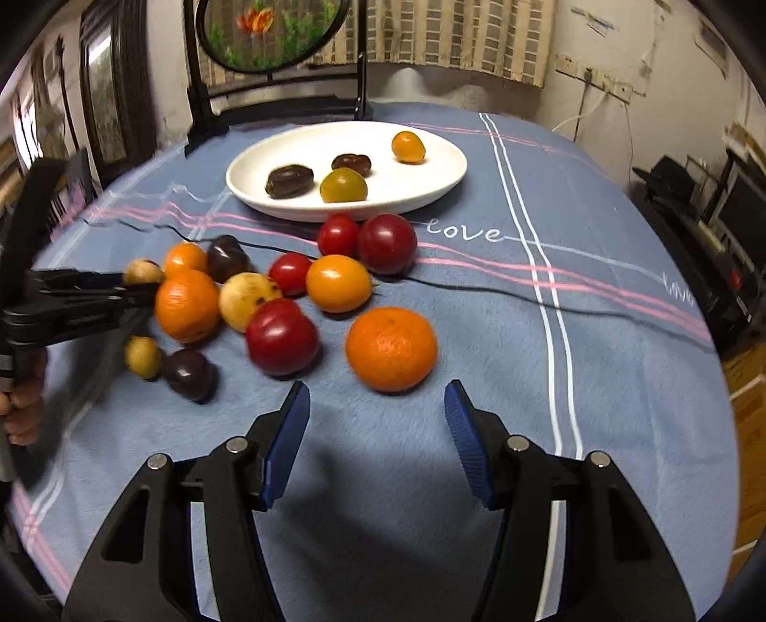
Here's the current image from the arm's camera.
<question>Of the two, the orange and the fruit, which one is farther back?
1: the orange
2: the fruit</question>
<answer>2</answer>
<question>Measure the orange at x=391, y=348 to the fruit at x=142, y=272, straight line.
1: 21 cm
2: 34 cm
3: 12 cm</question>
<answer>1</answer>
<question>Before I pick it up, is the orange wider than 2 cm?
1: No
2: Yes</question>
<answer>2</answer>
